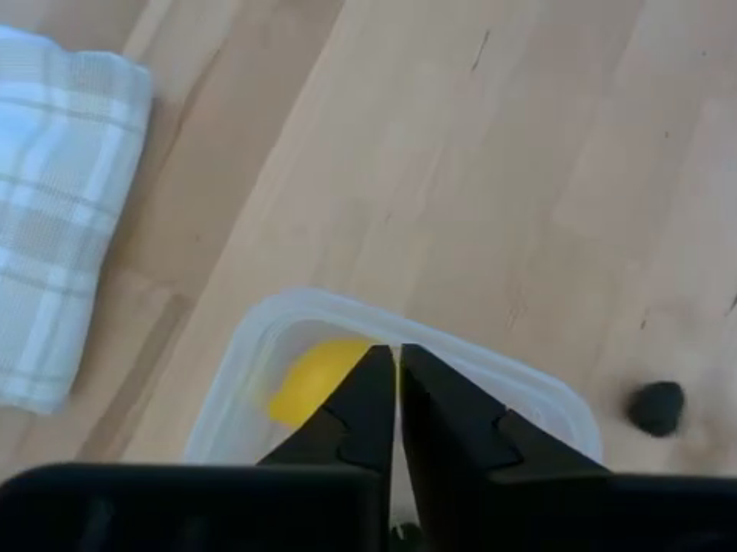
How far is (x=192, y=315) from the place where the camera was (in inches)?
9.02

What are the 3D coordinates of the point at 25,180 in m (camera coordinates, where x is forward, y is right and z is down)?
(0.190, -0.138, -0.039)

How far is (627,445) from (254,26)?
0.273 metres

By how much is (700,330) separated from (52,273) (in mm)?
296

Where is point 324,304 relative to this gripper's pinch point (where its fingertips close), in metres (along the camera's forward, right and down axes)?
(0.126, -0.024, -0.007)

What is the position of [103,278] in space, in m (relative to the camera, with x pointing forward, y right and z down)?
(0.227, -0.126, 0.001)

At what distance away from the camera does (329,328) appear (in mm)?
234

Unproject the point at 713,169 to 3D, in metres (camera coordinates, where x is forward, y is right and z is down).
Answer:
(0.260, 0.172, -0.053)

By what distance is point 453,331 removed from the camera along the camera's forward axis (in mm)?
239

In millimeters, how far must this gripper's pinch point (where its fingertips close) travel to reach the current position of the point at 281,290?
133

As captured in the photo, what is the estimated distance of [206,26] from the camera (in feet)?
0.803

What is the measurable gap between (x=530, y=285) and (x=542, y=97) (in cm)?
9.6

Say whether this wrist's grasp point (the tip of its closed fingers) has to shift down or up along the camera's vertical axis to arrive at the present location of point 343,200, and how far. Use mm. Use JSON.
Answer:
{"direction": "up", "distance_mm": 57}

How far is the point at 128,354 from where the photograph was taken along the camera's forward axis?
22.5 centimetres

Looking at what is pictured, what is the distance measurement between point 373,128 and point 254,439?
160 mm

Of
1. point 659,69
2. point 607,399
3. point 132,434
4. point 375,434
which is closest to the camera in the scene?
point 375,434

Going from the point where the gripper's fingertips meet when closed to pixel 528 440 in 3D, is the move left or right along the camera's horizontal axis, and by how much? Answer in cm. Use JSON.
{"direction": "right", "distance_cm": 1.8}

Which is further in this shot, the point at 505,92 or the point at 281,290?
the point at 505,92

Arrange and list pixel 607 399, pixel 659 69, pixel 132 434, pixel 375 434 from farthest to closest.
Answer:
pixel 659 69 > pixel 607 399 > pixel 132 434 > pixel 375 434

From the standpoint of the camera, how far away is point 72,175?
0.643 feet

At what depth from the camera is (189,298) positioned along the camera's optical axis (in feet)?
0.754

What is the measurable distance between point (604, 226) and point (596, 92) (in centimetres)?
6.9

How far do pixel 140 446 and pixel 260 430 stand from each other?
0.056 m

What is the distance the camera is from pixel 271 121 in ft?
0.796

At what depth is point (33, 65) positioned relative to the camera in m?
0.200

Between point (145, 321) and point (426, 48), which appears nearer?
point (145, 321)

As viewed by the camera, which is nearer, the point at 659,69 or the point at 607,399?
the point at 607,399
